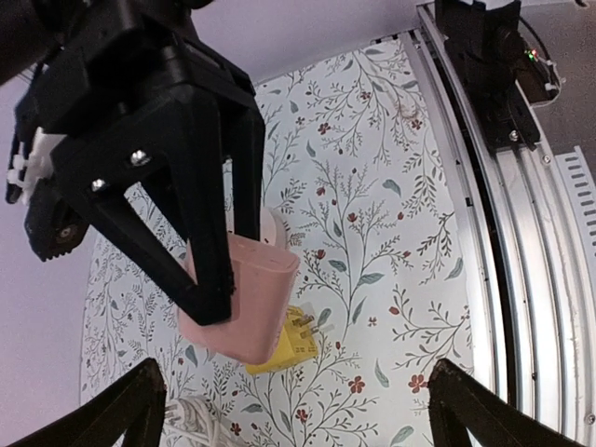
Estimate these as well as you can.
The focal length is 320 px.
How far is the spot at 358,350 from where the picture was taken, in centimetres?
30.9 cm.
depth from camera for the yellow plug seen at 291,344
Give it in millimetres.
287 mm.
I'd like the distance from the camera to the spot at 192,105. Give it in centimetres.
8.2 cm.
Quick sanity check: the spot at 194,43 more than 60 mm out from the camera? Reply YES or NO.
YES.
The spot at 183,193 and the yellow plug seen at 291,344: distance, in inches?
9.3 in.
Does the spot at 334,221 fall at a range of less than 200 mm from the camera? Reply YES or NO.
NO.
